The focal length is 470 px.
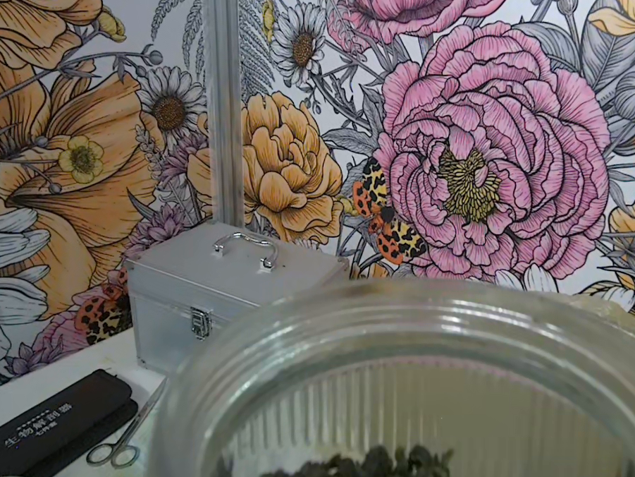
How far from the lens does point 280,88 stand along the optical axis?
79.3cm

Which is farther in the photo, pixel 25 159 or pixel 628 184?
pixel 25 159

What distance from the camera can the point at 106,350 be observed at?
31.05 inches

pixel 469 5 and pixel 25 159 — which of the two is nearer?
pixel 469 5

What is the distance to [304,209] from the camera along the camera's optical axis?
831 mm

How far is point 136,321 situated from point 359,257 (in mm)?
315

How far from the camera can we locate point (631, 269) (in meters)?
0.48

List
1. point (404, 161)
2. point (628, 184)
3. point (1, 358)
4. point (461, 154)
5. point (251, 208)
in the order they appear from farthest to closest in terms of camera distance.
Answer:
1. point (251, 208)
2. point (1, 358)
3. point (404, 161)
4. point (461, 154)
5. point (628, 184)

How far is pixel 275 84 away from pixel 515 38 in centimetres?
41.6

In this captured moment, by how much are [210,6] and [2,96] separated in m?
0.30

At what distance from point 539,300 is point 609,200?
1.538 feet

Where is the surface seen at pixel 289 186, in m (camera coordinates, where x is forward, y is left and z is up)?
(0.842, 0.039, 0.084)

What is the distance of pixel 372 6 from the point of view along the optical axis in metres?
0.63

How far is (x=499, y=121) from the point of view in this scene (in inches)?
21.45

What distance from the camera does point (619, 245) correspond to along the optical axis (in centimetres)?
48.0

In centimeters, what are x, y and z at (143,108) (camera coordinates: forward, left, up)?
(79.1, 25.0, 18.7)

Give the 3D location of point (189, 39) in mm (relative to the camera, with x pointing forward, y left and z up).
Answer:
(801, 191, 297)

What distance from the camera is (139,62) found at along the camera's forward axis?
76.4 centimetres

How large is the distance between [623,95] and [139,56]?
66.9 cm

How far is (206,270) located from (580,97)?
50.2cm

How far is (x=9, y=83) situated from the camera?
0.68m

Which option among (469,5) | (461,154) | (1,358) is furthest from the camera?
(1,358)

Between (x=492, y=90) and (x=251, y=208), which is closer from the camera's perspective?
(x=492, y=90)
